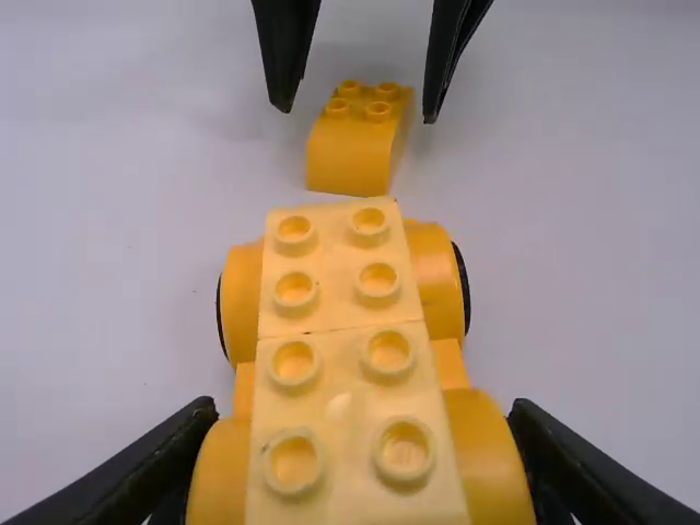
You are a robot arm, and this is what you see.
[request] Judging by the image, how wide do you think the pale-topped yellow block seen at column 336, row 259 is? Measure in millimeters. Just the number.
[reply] 31
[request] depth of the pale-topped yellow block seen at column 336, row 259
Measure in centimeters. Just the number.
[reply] 9.0
